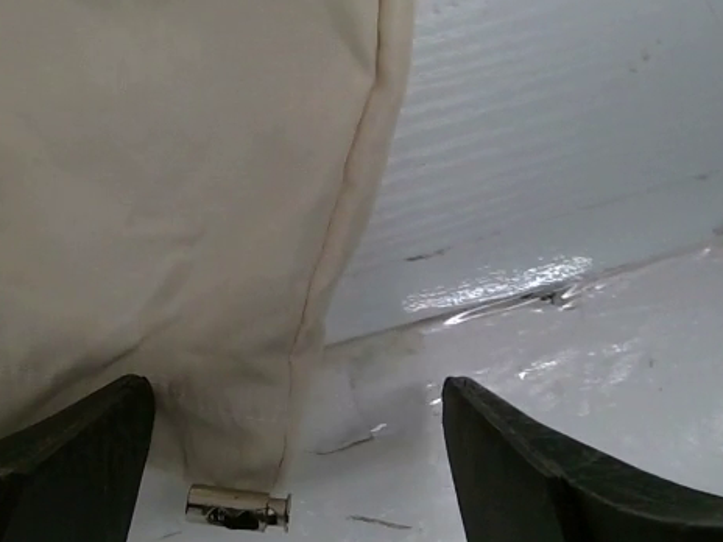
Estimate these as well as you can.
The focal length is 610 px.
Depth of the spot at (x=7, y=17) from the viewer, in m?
Looks like 0.126 m.
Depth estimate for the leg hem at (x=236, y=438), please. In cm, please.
The depth is 15.3 cm.
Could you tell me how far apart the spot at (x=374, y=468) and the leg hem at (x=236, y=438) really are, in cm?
roughly 3.9 cm
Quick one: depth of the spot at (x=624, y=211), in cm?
16.7 cm or so.
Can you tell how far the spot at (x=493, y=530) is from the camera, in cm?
10.5 cm.
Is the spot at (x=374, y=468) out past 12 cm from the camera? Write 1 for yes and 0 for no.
1
